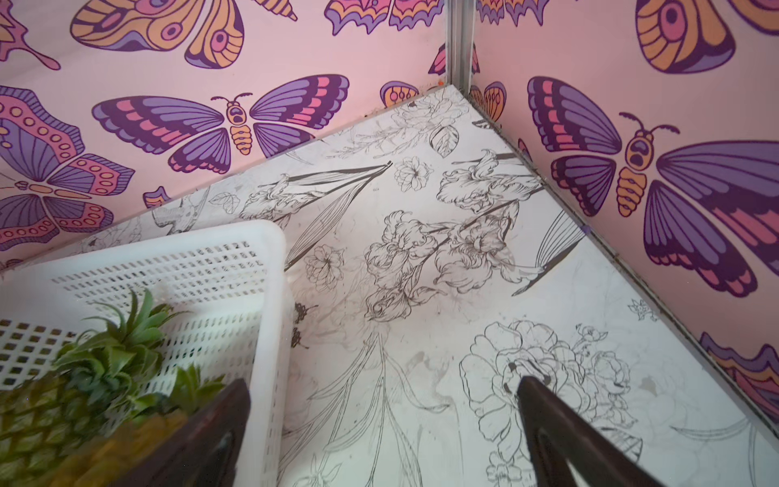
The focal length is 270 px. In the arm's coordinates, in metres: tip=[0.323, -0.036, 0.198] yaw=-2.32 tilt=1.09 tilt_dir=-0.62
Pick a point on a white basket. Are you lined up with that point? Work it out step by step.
White basket: pixel (215, 271)
Going straight down, the gripper lands at: (433, 426)
Offset right in the picture ~ -0.223 m
Offset up in the picture ~ 0.133 m
Picture right, in the arm's axes = (cos(yaw), sin(yaw)) = (cos(-2.32), sin(-2.32)) = (-0.681, -0.732)
Picture up, in the arm's axes = (-sin(yaw), cos(yaw)) = (0.732, -0.681)
Move = offset right * picture right + offset up * picture up = -0.223 * (-0.681, -0.732) + 0.133 * (0.732, -0.681) = (0.249, 0.073) m
Target = tip + move = (0.323, -0.036) + (0.249, 0.073) = (0.572, 0.037) m
Length of the move = sqrt(0.249**2 + 0.073**2) = 0.259 m
Lined up (within 0.02 m)? 0.259 >= 0.02, so no
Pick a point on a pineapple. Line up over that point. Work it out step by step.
Pineapple: pixel (106, 371)
Going straight down, the gripper lands at: (433, 426)
Offset right in the picture ~ -0.312 m
Offset up in the picture ~ 0.039 m
Picture right, in the arm's axes = (cos(yaw), sin(yaw)) = (cos(-2.32), sin(-2.32)) = (-0.681, -0.732)
Picture up, in the arm's axes = (-sin(yaw), cos(yaw)) = (0.732, -0.681)
Move = offset right * picture right + offset up * picture up = -0.312 * (-0.681, -0.732) + 0.039 * (0.732, -0.681) = (0.241, 0.202) m
Target = tip + move = (0.323, -0.036) + (0.241, 0.202) = (0.564, 0.166) m
Length of the move = sqrt(0.241**2 + 0.202**2) = 0.314 m
Lined up already (within 0.02 m)? 0.314 >= 0.02, so no
